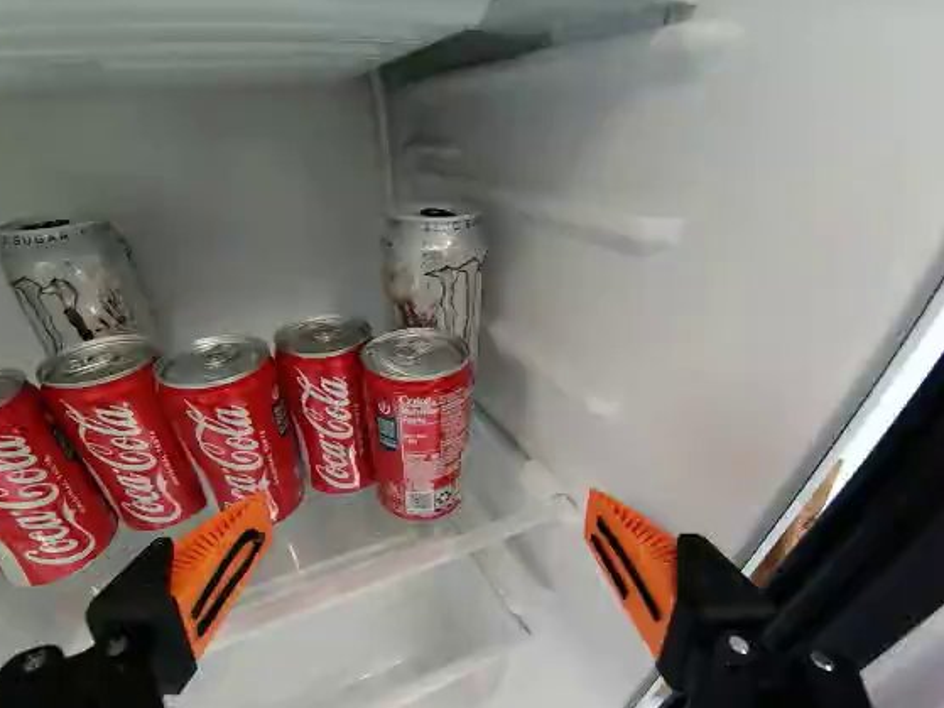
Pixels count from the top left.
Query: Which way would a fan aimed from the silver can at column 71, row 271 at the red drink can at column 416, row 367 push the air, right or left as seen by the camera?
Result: Right
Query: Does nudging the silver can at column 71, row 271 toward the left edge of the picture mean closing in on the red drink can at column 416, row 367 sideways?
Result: No
